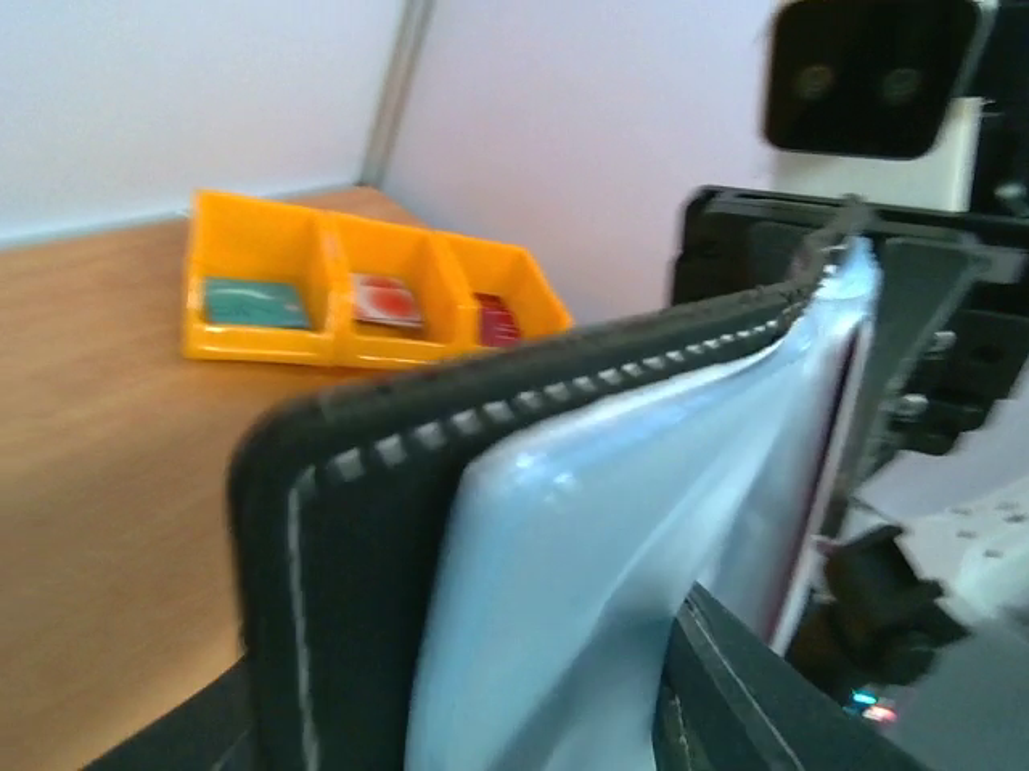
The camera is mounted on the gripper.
Length of the yellow tray (longest side)?
(A) 22.1 cm (B) 36.4 cm
=> B
In this picture, how far from the camera is the teal card?
(A) 57.9 cm (B) 116.2 cm (C) 28.8 cm (D) 233.3 cm
=> A
